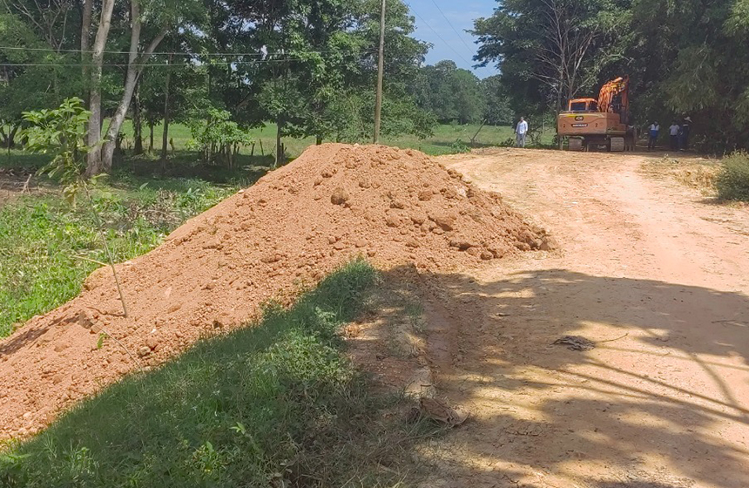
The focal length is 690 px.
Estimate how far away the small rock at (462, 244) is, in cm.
893.8
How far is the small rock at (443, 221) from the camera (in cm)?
923.4
